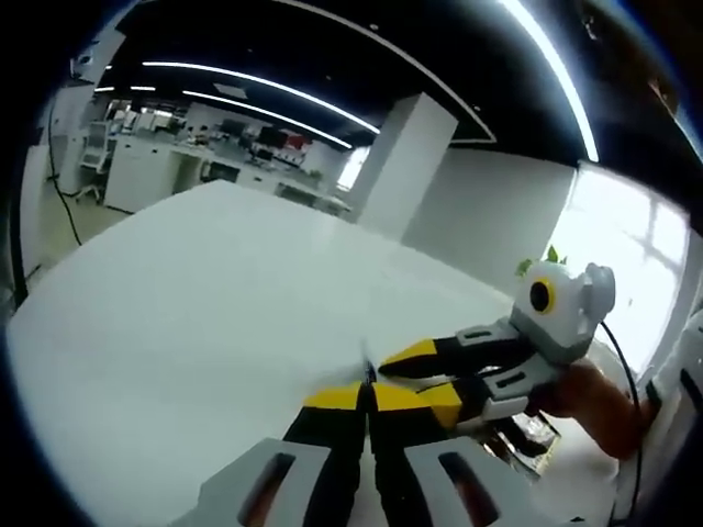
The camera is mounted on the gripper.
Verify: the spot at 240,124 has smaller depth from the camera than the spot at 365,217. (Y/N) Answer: N
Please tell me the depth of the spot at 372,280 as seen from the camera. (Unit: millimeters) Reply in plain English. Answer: Its depth is about 365 mm.
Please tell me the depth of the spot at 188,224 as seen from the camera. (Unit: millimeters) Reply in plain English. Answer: Roughly 221 mm from the viewpoint.
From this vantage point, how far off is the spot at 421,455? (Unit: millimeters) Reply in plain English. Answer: It's about 52 mm away.
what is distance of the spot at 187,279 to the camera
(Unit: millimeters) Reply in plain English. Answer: It's 142 mm away.
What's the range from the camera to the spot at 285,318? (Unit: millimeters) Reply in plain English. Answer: 171 mm.
